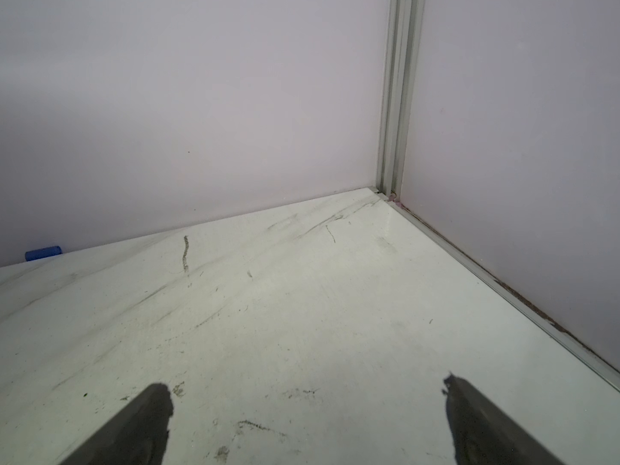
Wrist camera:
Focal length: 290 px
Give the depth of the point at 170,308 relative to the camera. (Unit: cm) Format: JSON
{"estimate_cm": 27.1}
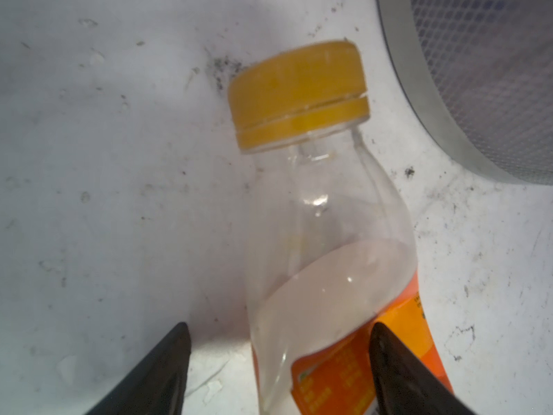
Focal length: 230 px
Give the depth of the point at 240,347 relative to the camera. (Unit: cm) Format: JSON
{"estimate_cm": 10.7}
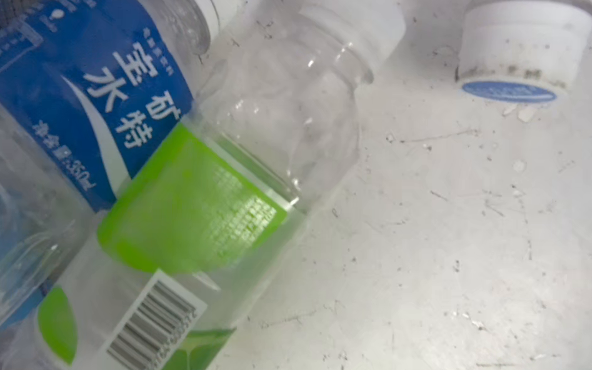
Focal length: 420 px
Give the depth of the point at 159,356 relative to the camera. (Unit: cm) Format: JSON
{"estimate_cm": 11.5}
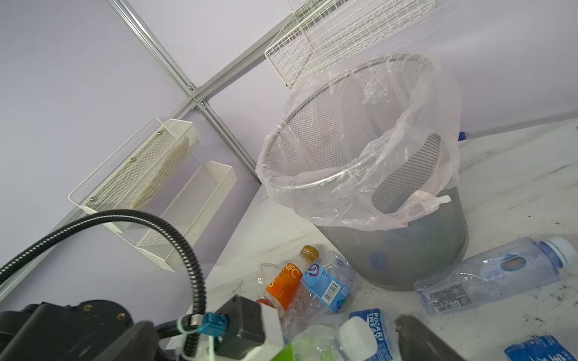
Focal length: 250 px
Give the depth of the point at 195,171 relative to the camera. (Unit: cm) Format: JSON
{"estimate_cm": 86.2}
